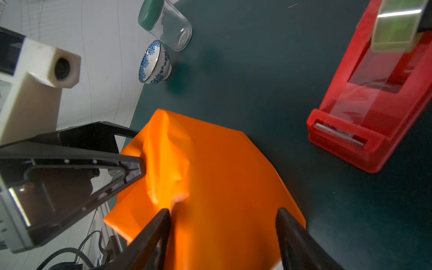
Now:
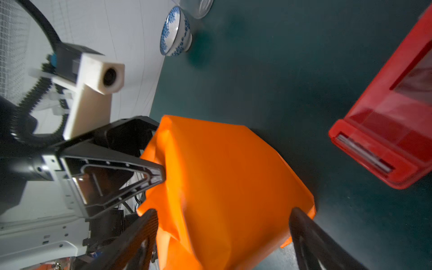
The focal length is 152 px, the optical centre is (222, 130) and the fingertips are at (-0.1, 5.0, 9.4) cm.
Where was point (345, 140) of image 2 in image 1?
[321, 127]
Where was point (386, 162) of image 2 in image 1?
[359, 137]
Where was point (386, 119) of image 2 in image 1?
[349, 106]
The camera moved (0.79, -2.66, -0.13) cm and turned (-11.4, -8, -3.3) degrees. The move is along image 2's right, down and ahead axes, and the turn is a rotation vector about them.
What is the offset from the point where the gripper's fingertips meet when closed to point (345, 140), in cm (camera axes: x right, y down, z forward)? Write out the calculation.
Match in image 1: (321, 127)
Lens distortion: small
Corrected for the turn = (321, 127) rotated by (11.4, 8, 3.3) degrees = (358, 101)
Disparity in y = 101 - 140 = -39 px
Pixels from centre = 101 - 130 = -29 px
Depth = (focal length × move down - pixels from centre × move ahead) / disparity = (152 × (-2.66) - (-29) × (-0.13)) / (-39) = (-404.32 - 3.77) / (-39) = -408.09 / (-39) = 10.5 cm
Right of the camera = (x - centre x) × depth / focal length = (345 - 222) × 10.5 / 152 = 8.5 cm
Down from the camera = (y - centre y) × depth / focal length = (140 - 130) × 10.5 / 152 = 0.7 cm
Offset = (right, down, depth) - fingertips = (8.5, 0.7, 10.5) - (-0.1, 5.0, 9.4) = (8.6, -4.3, 1.1) cm
Would the fingertips close on that exact spot? no
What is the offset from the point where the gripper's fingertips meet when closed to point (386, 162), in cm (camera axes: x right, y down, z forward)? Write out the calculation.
Match in image 1: (359, 137)
Lens distortion: small
Corrected for the turn = (359, 137) rotated by (11.4, 8, 3.3) degrees = (404, 115)
Disparity in y = 115 - 162 = -47 px
Pixels from centre = 115 - 130 = -15 px
Depth = (focal length × move down - pixels from centre × move ahead) / disparity = (152 × (-2.66) - (-15) × (-0.13)) / (-47) = (-404.32 - 1.95) / (-47) = -406.27 / (-47) = 8.6 cm
Right of the camera = (x - centre x) × depth / focal length = (386 - 222) × 8.6 / 152 = 9.3 cm
Down from the camera = (y - centre y) × depth / focal length = (162 - 130) × 8.6 / 152 = 1.8 cm
Offset = (right, down, depth) - fingertips = (9.3, 1.8, 8.6) - (-0.1, 5.0, 9.4) = (9.4, -3.2, -0.8) cm
Would the fingertips close on that exact spot? no
